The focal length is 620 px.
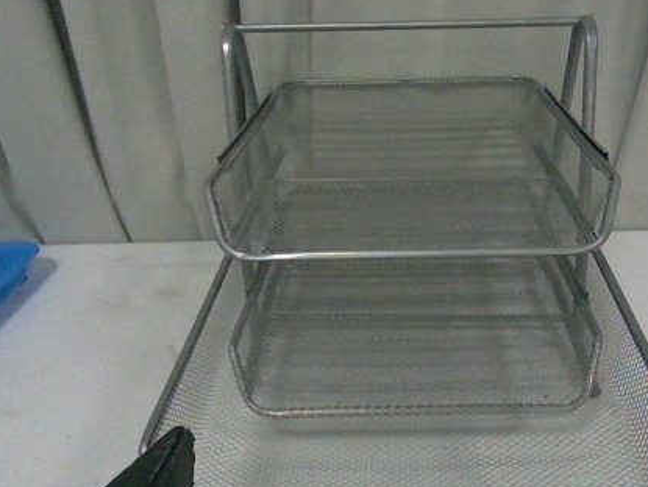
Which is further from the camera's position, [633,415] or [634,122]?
[634,122]

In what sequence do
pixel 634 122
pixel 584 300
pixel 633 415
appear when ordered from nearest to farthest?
pixel 633 415 < pixel 584 300 < pixel 634 122

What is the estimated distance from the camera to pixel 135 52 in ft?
2.109

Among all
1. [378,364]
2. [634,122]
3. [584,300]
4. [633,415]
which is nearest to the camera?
[633,415]

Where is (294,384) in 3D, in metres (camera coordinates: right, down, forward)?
(-0.024, 0.116, 0.506)

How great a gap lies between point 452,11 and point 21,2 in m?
0.404

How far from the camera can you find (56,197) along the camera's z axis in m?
0.722

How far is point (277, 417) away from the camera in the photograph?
1.488 ft

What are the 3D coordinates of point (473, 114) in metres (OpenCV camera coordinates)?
(0.156, -0.133, 0.647)

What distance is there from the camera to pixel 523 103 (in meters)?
0.637

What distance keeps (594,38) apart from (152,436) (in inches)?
17.93

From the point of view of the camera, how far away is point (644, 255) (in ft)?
2.163

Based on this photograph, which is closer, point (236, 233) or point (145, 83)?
point (236, 233)

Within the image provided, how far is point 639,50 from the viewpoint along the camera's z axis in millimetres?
604

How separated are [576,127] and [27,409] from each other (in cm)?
48.6

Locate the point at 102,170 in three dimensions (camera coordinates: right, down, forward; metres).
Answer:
(-0.244, -0.079, 0.714)

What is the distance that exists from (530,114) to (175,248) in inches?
16.61

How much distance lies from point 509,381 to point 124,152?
0.464 meters

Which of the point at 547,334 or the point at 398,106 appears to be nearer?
the point at 547,334

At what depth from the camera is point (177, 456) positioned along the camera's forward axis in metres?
0.092

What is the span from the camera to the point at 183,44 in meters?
0.624

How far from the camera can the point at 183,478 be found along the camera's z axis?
9.4 cm
